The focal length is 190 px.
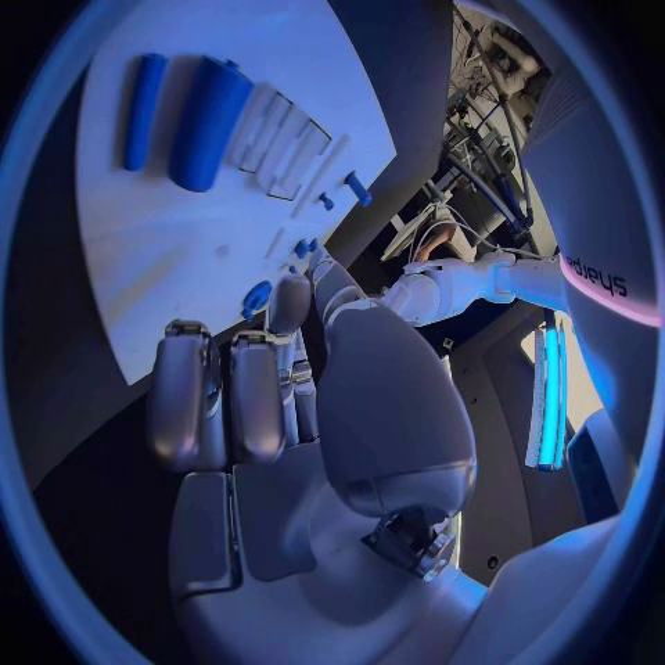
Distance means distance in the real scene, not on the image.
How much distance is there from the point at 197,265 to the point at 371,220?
0.488 meters

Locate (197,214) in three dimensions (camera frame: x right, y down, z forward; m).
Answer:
(-0.109, -0.079, 0.123)

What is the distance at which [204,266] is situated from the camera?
175 mm

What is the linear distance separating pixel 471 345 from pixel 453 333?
36.3cm

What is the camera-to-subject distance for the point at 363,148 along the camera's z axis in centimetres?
20.2

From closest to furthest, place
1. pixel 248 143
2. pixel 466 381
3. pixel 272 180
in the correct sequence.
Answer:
pixel 248 143
pixel 272 180
pixel 466 381

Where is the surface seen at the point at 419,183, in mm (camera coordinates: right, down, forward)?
(306, -396, 504)

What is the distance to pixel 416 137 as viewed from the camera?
257mm

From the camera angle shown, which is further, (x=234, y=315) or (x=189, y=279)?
(x=234, y=315)

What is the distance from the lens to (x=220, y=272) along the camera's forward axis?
8.14 inches

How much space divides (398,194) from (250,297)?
465 mm

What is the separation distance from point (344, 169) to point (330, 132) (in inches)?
2.64

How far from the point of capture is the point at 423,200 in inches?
56.40

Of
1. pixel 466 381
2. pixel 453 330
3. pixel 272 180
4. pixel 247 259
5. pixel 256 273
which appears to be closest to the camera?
pixel 272 180

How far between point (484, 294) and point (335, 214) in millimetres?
387

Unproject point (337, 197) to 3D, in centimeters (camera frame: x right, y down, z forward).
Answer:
(1.5, -16.5, 25.8)

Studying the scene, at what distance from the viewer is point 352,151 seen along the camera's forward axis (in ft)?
0.632

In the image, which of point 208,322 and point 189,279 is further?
point 208,322

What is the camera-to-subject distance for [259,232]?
208 mm

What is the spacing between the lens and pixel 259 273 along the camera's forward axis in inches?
11.26

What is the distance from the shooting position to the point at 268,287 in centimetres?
32.8

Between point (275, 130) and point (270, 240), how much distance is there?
0.464ft

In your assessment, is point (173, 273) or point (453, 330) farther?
point (453, 330)
